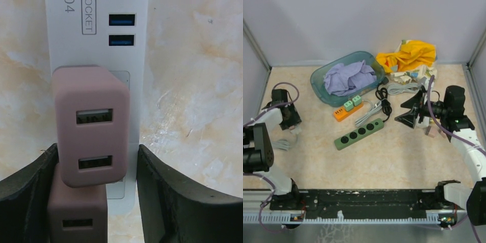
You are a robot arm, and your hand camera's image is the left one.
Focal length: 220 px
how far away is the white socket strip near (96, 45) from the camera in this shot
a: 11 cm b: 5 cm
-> a
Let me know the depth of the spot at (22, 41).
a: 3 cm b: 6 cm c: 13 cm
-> c
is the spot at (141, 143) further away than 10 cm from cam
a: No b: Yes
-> b
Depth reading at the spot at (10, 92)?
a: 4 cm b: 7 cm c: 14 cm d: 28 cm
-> c
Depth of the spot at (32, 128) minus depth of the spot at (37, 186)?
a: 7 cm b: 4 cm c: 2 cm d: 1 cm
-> a
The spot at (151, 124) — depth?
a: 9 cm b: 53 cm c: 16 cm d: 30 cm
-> c
